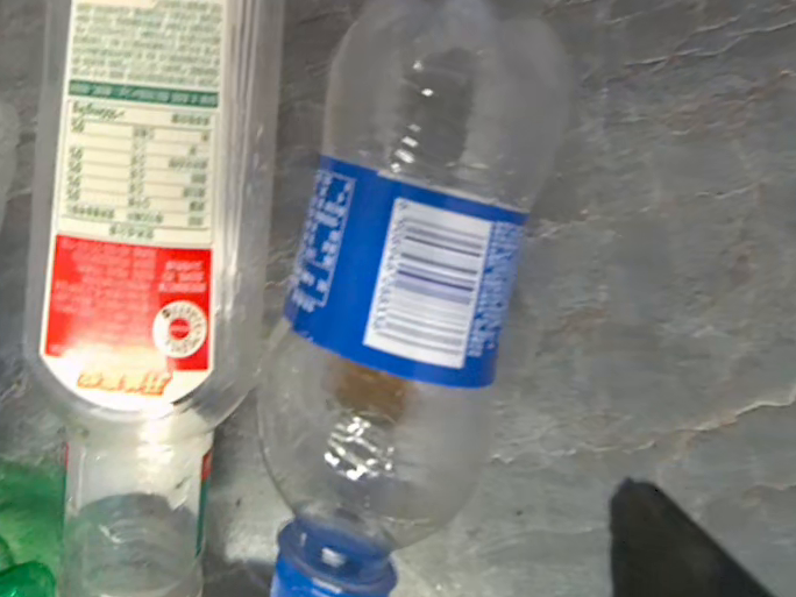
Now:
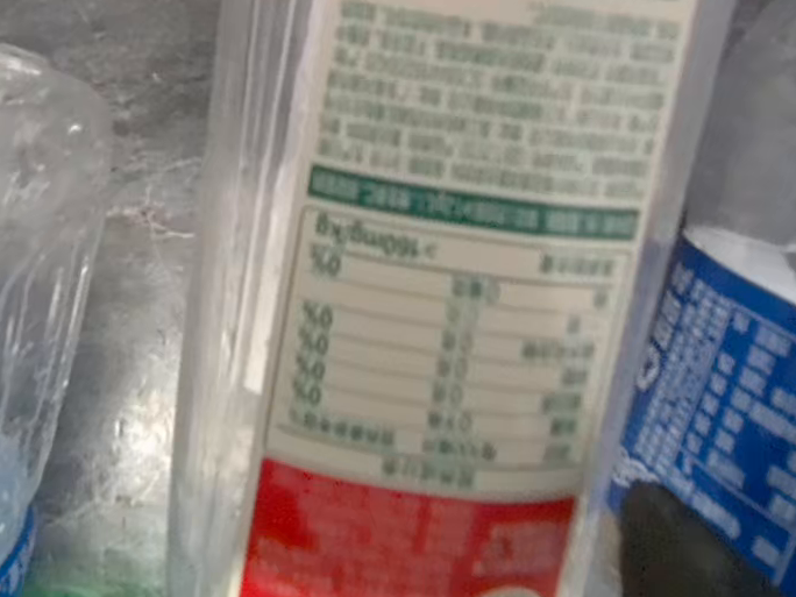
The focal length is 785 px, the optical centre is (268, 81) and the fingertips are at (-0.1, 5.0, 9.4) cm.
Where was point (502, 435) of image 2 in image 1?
[165, 209]
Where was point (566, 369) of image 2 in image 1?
[192, 174]
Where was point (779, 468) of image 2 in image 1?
[326, 241]
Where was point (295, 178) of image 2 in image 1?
[64, 88]
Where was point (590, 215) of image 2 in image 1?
[193, 95]
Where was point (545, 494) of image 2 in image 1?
[193, 244]
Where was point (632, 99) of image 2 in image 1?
[204, 39]
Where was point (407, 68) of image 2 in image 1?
[105, 30]
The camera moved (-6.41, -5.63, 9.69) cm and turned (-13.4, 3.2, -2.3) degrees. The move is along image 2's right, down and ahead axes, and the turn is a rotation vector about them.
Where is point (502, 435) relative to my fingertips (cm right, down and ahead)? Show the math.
Same point in image 1: (165, 209)
Lens distortion: small
With the camera's turn undone = (165, 209) rotated by (13.4, -3.2, 2.3) degrees = (120, 19)
Shift in y = 19 - 435 = -416 px
Pixels from centre = 19 - 81 = -62 px
Depth = (focal length × move down - pixels from centre × move ahead) / shift = (785 × (-5.63) - (-62) × 9.69) / (-416) = (-4419.55 - (-600.78)) / (-416) = -3818.77 / (-416) = 9.2 cm
Right of the camera ≈ 2.7 cm
Down from the camera ≈ 3.9 cm
From the fingertips = (right, down, depth) - fingertips = (2.7, 3.9, 9.2) - (-0.1, 5.0, 9.4) = (2.8, -1.1, -0.2) cm
Between the fingers? maybe
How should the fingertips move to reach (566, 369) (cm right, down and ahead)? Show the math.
Same point in image 1: (192, 174)
Lens distortion: small
With the camera's turn undone = (192, 174) rotated by (13.4, -3.2, 2.3) degrees = (147, -14)
Shift in x = 147 - 566 = -419 px
Pixels from centre = 147 - 268 = -121 px
Depth = (focal length × move right - pixels from centre × move ahead) / shift = (785 × (-6.41) - (-121) × 9.69) / (-419) = (-5031.85 - (-1172.49)) / (-419) = -3859.36 / (-419) = 9.2 cm
Right of the camera ≈ 3.5 cm
Down from the camera ≈ 3.2 cm
From the fingertips = (right, down, depth) - fingertips = (3.5, 3.2, 9.2) - (-0.1, 5.0, 9.4) = (3.6, -1.8, -0.2) cm
Between the fingers? maybe
